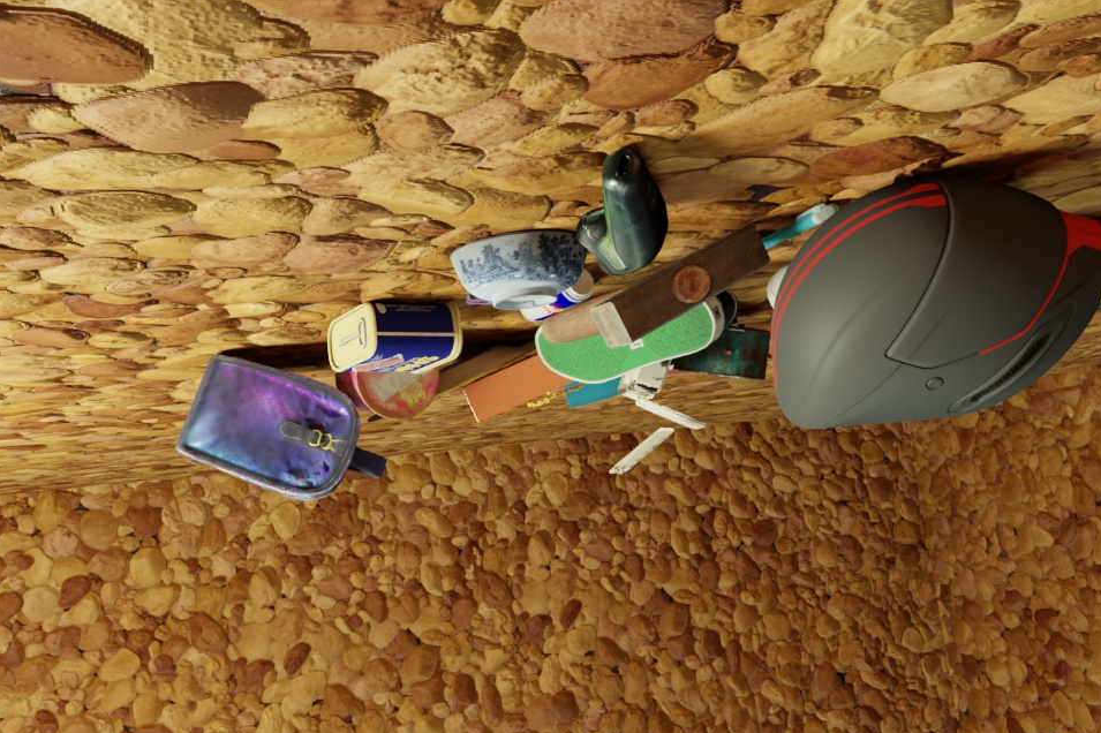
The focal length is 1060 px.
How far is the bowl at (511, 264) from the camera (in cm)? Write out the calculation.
Edge pixels: (455, 273), (586, 254)
Physical size across the view ≈ 10.8 cm
Size in pixels = sqrt((586 - 455)^2 + (273 - 254)^2) = 132 px
Distance = focal length * physical size / size in pixels = 1060 * 10.8 / 132 = 86.7 cm
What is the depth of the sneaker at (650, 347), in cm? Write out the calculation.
Edge pixels: (535, 351), (735, 313)
Physical size across the view ≈ 21.4 cm
Size in pixels = sqrt((735 - 535)^2 + (351 - 313)^2) = 204 px
Distance = focal length * physical size / size in pixels = 1060 * 21.4 / 204 = 111.2 cm
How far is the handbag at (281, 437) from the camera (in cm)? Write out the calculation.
Edge pixels: (194, 397), (384, 470)
Physical size across the view ≈ 23.2 cm
Size in pixels = sqrt((384 - 194)^2 + (470 - 397)^2) = 204 px
Distance = focal length * physical size / size in pixels = 1060 * 23.2 / 204 = 120.5 cm
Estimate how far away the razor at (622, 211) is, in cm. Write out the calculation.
Edge pixels: (622, 148), (622, 275)
Physical size across the view ≈ 8.6 cm
Size in pixels = 275 - 148 = 127 px
Distance = focal length * physical size / size in pixels = 1060 * 8.6 / 127 = 71.8 cm
